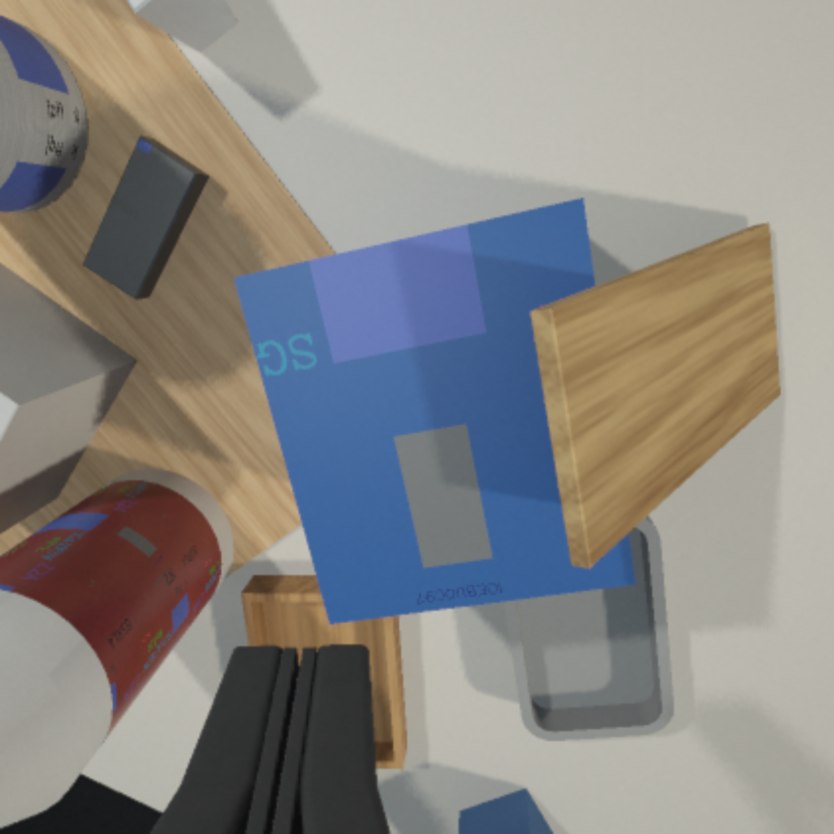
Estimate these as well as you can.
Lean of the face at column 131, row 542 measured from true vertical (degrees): 0
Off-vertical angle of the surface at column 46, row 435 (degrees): 0
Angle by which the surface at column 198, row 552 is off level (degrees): 90
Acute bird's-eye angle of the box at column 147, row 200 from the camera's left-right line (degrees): 57
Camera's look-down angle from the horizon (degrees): 74
